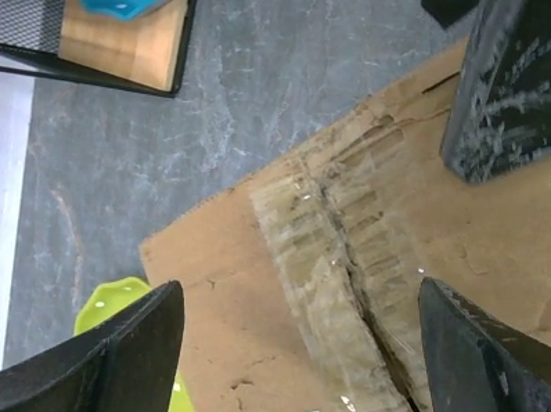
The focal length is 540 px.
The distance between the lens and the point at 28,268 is 624 millimetres.
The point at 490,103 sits 99 millimetres from the camera.
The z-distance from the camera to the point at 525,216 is 135 millimetres.
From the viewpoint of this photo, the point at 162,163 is 486 millimetres away.
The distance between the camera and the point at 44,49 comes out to 554 millimetres.
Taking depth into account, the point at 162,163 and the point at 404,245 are 361 millimetres apart.
